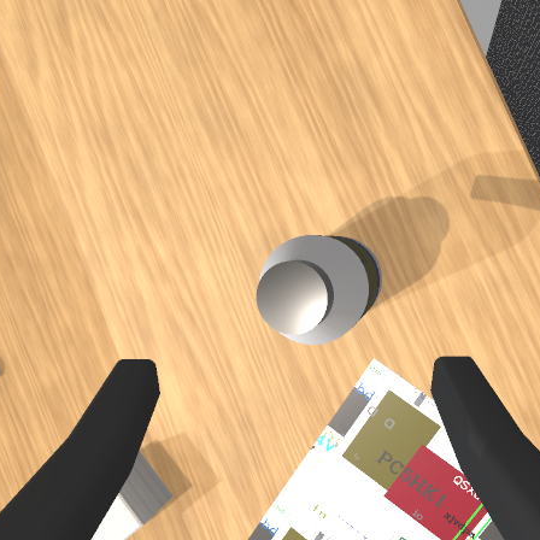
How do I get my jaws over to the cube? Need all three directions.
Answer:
Left by 101mm, then down by 193mm, then forward by 124mm
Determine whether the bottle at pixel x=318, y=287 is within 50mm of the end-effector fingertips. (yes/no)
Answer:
No
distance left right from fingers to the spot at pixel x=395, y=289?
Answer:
Right by 61mm
